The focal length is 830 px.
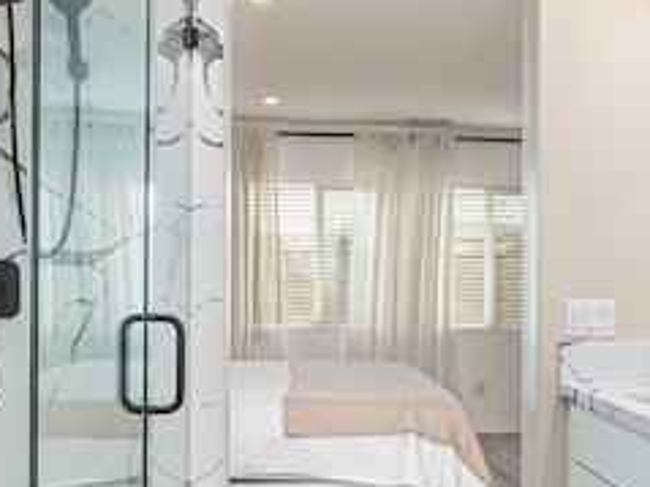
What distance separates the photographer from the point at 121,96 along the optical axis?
5.87 feet

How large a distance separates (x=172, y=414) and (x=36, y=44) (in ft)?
4.14

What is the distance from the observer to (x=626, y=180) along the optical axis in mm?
2490

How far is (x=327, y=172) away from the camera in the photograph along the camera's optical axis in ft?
21.8

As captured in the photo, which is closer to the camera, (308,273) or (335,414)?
(335,414)

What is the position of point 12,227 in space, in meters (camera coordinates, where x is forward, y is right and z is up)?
(2.42, -0.87, 0.05)

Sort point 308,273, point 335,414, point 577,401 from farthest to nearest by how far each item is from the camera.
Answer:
1. point 308,273
2. point 335,414
3. point 577,401

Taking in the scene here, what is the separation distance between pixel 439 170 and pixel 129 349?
4.99 meters

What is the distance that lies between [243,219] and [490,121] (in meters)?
2.07

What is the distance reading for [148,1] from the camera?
82.9 inches

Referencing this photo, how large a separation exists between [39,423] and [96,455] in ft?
1.19

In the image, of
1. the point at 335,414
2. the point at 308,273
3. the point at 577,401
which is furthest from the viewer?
the point at 308,273

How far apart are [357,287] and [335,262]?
26cm

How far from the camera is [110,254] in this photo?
1671mm

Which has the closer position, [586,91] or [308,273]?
[586,91]

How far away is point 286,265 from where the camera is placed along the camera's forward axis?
6.62 m

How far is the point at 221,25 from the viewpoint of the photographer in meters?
2.49

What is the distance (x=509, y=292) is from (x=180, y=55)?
4881 mm

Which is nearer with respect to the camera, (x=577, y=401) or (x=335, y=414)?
(x=577, y=401)

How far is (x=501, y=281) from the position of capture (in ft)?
22.3

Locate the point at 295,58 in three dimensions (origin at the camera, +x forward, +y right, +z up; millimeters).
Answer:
(4845, -157, 1071)

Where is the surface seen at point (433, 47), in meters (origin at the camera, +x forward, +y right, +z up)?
(4.48, 0.60, 1.06)

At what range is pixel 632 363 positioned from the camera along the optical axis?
2438 mm
